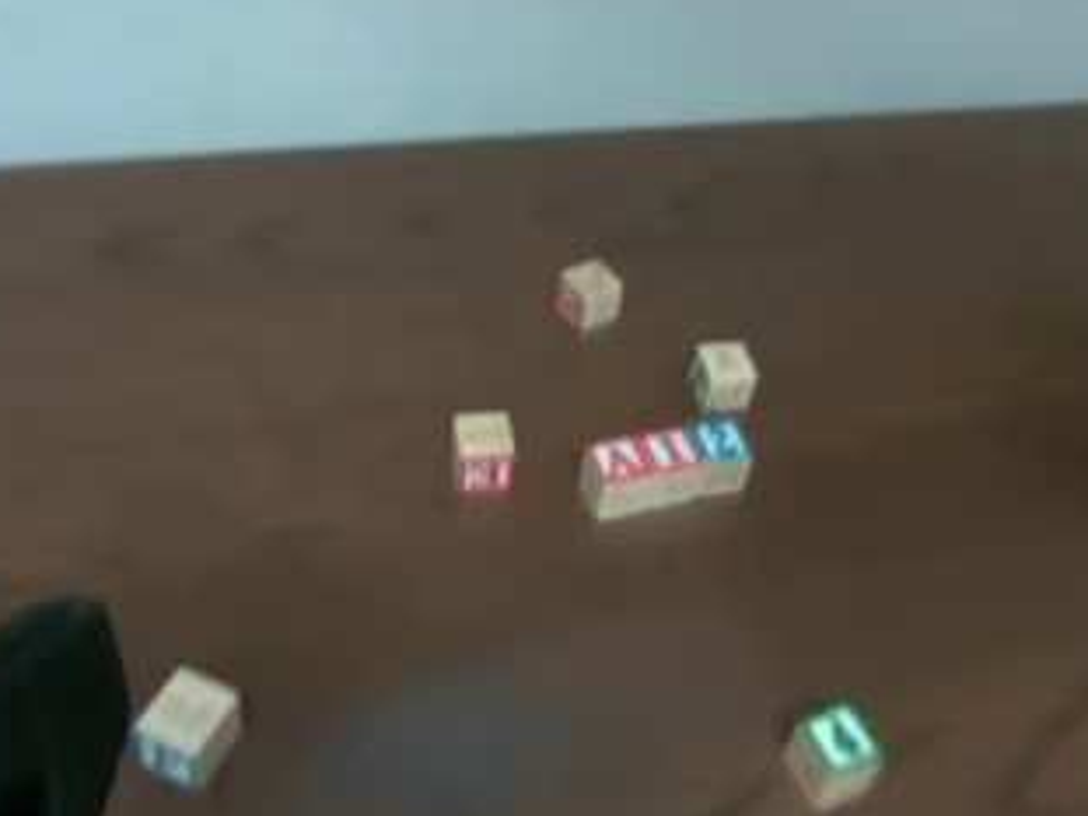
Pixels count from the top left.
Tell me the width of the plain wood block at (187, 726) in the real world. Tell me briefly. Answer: The real-world width of the plain wood block at (187, 726) is close to 1.5 in.
